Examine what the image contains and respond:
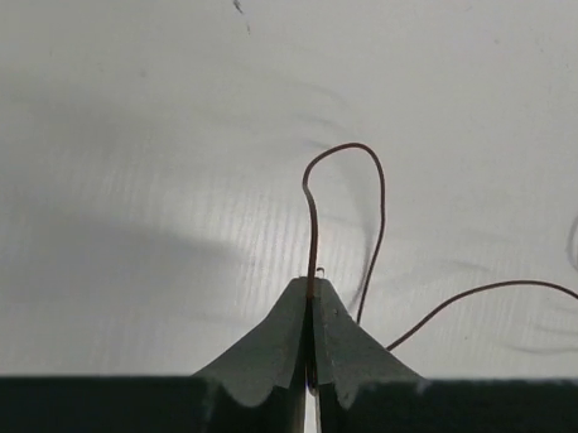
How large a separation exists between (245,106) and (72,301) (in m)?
0.106

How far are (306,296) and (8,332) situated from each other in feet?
0.430

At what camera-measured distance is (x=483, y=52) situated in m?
0.249

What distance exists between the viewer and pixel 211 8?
212 mm

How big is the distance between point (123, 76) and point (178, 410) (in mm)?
193

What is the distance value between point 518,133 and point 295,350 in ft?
0.704

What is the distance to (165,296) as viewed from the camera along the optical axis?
0.678ft

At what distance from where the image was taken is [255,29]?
0.712 feet

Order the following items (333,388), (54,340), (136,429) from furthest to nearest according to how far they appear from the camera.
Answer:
(54,340)
(333,388)
(136,429)

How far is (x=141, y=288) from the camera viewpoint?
0.670 ft

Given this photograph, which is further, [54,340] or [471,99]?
[471,99]

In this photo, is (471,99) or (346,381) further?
(471,99)

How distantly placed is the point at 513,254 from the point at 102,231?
0.200 m

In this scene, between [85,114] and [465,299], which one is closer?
[85,114]

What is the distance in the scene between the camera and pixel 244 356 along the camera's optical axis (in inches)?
3.40

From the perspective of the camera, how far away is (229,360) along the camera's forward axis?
0.086 m

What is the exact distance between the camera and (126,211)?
203 mm

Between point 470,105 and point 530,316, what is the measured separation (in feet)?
0.382

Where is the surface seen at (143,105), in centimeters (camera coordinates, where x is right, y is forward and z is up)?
(-5.9, 20.5, 4.5)

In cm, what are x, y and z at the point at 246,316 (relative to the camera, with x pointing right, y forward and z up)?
(-1.8, 21.6, -4.3)

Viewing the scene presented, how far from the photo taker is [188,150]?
0.209 m

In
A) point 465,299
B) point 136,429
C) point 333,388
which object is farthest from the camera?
point 465,299

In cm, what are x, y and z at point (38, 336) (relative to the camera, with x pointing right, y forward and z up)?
(-9.7, 19.4, -4.6)
